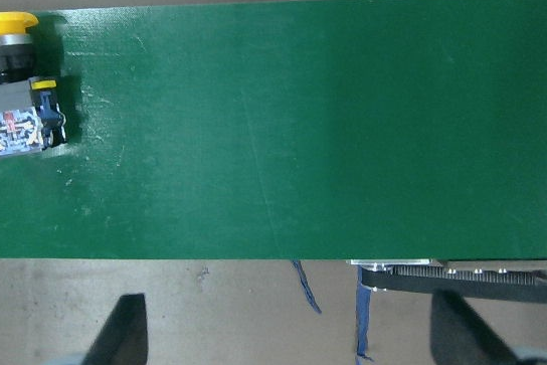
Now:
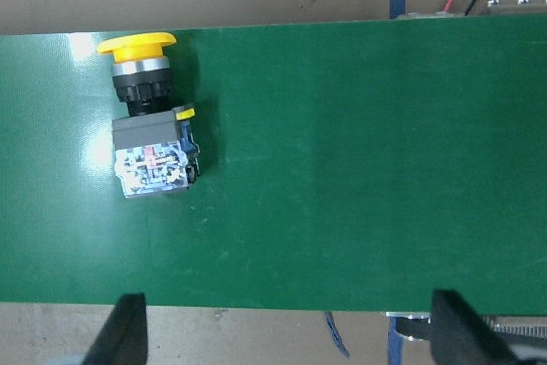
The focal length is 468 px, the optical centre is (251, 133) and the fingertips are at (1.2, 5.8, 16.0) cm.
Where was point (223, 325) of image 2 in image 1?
[205, 286]
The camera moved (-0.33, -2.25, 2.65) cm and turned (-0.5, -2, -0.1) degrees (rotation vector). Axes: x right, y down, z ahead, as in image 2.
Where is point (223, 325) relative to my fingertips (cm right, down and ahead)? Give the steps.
Match in image 1: (205, 286)
Lens distortion: small
With the camera's turn undone = (205, 286) rotated by (0.5, 2, 0.1) degrees = (221, 281)
Parallax in y = 281 - 325 = -44 px
Pixels from centre = 281 - 133 = 148 px
Depth = (focal length * move down - pixels from centre * move ahead) / parallax = (468 * (-2.25) - 148 * 2.65) / (-44) = (-1053 - 392.2) / (-44) = -1445.2 / (-44) = 32.8 cm
Right of the camera = (x - centre x) * depth / focal length = (223 - 251) * 32.8 / 468 = -2.0 cm
Down from the camera = (y - centre y) * depth / focal length = (325 - 133) * 32.8 / 468 = 13.5 cm
Offset = (right, down, depth) - fingertips = (-2.0, 13.5, 32.8) - (1.2, 5.8, 16.0) = (-3.2, 7.7, 16.8) cm
Between the fingers? no
